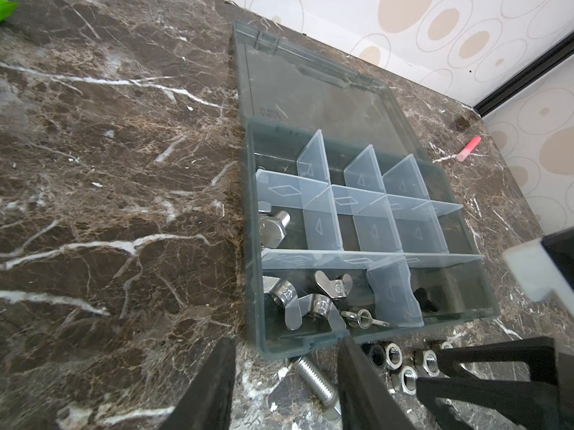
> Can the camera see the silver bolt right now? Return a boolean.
True
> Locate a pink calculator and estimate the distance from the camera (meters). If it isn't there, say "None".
None
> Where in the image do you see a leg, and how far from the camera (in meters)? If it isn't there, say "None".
None
